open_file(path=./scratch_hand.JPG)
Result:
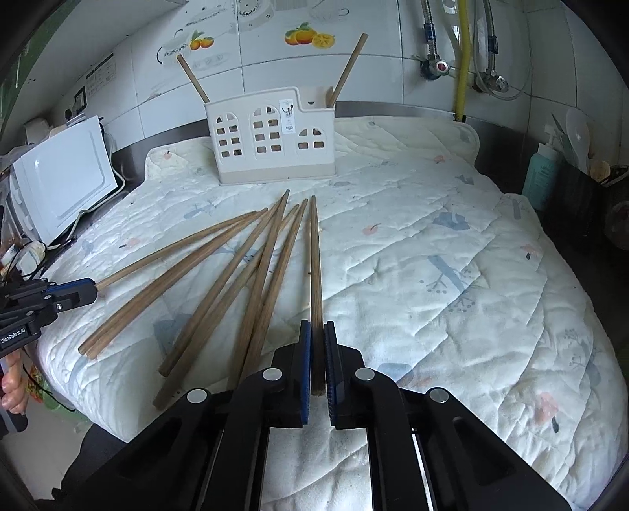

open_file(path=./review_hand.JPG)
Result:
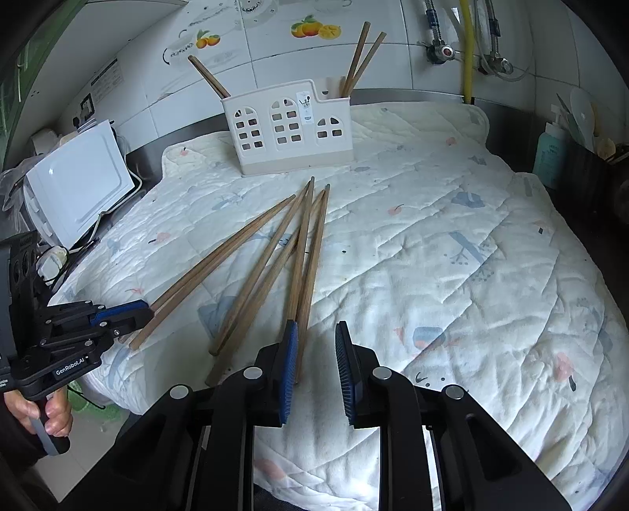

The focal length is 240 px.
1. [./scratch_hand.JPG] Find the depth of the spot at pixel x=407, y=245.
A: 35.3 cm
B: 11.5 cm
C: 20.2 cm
C
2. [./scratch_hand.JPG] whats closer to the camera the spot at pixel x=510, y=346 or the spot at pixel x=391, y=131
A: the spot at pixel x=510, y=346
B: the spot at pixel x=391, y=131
A
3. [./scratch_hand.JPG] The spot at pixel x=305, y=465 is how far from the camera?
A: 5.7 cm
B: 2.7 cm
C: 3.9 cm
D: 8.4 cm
D
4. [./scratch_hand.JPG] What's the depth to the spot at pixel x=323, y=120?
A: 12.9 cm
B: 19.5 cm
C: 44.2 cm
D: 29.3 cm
D
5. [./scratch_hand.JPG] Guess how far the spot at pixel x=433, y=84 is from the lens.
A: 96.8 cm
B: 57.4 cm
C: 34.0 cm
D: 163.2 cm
C
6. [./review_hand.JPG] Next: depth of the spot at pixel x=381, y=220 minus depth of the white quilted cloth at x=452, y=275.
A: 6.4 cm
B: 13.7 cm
A
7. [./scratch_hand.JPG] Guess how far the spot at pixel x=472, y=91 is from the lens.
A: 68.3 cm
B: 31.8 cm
B
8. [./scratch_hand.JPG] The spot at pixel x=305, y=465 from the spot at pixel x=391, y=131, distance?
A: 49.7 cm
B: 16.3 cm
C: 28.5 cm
A
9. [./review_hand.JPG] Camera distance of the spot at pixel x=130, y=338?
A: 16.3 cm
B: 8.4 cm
A
